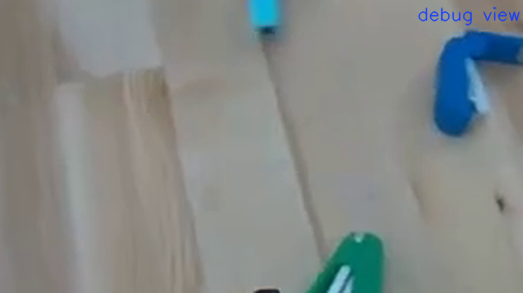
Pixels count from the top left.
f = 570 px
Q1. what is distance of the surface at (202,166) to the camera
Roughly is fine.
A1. Approx. 238 mm.

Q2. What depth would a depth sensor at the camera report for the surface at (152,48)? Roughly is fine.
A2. Approx. 265 mm.

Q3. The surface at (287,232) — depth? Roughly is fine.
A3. Approx. 222 mm.

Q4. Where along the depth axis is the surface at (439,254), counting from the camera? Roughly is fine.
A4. Approx. 212 mm.

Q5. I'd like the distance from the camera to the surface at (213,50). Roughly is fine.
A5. Approx. 263 mm.

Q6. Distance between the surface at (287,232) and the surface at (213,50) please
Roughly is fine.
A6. Approx. 90 mm.

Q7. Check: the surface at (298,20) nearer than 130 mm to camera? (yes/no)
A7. No.

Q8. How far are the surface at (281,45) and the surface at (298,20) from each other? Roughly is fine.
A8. Approx. 15 mm.

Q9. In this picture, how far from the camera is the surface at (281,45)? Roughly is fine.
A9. Approx. 262 mm.

